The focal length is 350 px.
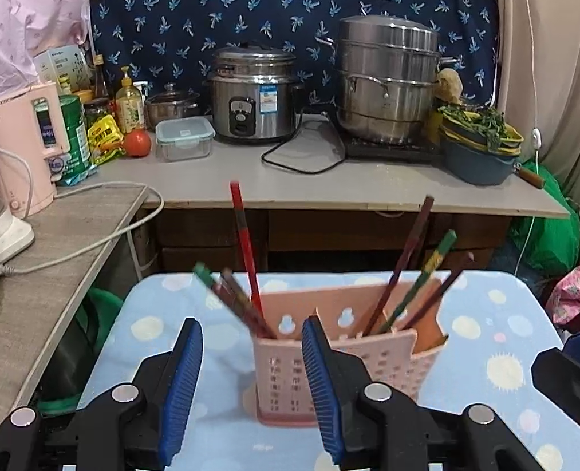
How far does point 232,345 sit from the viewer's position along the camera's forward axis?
434 mm

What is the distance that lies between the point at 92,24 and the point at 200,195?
2.853 feet

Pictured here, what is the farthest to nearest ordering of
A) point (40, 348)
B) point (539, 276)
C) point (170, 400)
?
1. point (539, 276)
2. point (40, 348)
3. point (170, 400)

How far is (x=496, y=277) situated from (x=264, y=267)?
591 millimetres

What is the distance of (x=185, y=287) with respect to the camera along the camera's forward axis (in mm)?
525

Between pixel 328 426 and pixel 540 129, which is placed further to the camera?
pixel 540 129

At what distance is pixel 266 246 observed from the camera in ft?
2.926

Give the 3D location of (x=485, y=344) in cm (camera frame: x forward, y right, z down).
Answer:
(42.9, 28.2, 15.2)

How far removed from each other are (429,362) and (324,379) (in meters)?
0.274

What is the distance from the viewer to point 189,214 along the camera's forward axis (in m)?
0.828

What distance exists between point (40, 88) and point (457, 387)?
2.725ft

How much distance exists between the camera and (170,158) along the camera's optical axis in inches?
33.34

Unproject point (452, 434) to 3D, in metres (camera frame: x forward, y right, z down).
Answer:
(0.069, 0.041, 0.048)

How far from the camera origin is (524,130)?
942 millimetres

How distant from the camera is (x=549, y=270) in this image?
0.913m

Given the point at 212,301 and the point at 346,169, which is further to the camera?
the point at 346,169

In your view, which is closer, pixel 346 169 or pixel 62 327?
pixel 62 327

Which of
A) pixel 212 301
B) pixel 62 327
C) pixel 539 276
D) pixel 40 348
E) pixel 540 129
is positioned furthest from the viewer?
pixel 539 276

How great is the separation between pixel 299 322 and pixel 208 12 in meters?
1.062

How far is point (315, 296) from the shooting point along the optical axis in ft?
1.059

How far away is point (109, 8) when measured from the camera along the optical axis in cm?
91.3

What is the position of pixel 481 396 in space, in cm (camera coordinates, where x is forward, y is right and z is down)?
(35.7, 24.2, 19.6)

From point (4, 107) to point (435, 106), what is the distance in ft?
3.523
